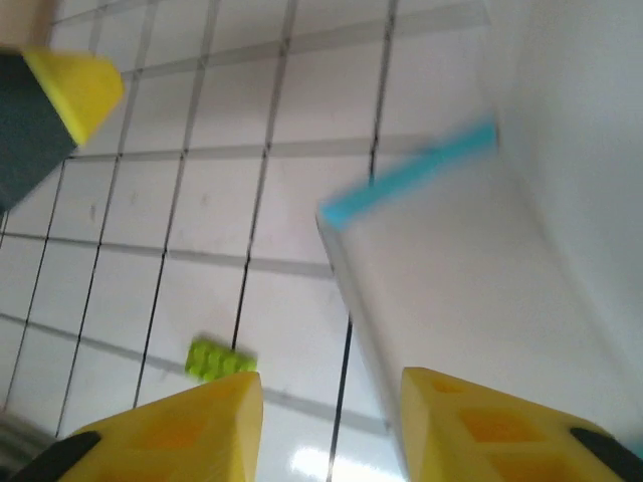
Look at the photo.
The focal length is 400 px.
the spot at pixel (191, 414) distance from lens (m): 0.071
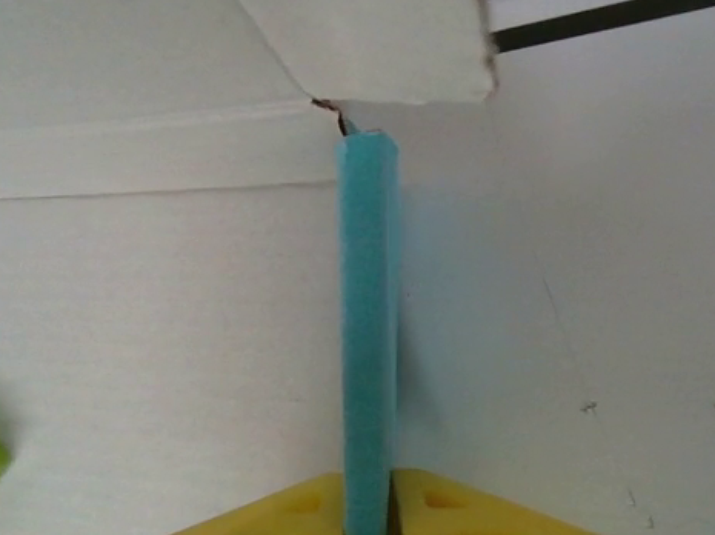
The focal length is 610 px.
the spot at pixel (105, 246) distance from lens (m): 0.136
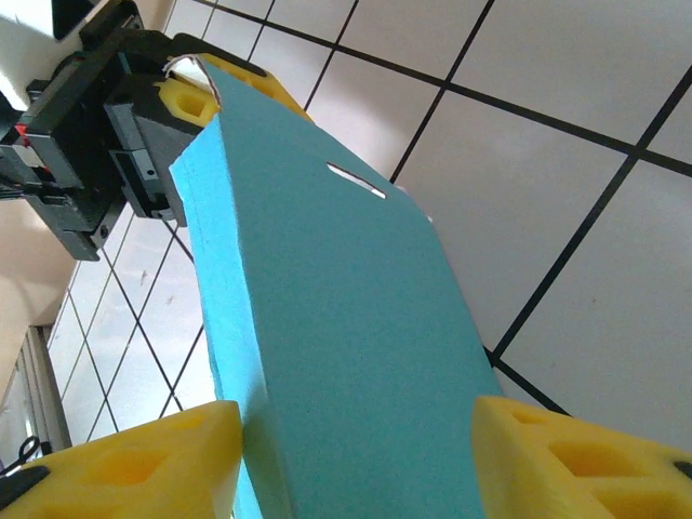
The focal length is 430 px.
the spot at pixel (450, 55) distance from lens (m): 0.224
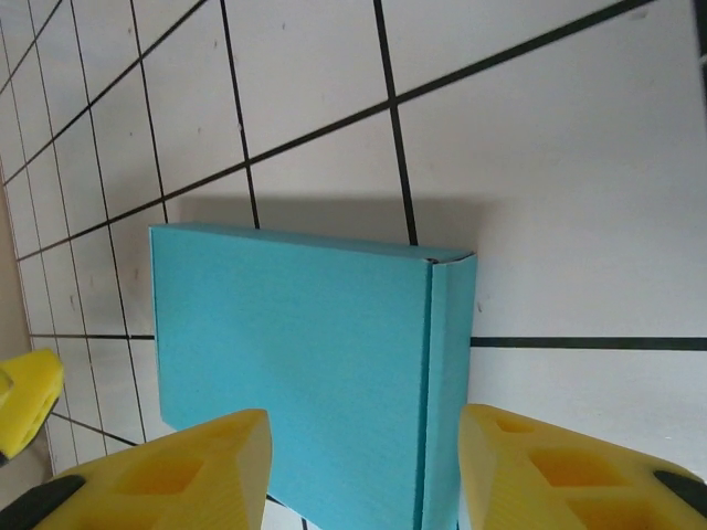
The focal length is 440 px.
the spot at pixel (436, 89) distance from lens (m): 0.166
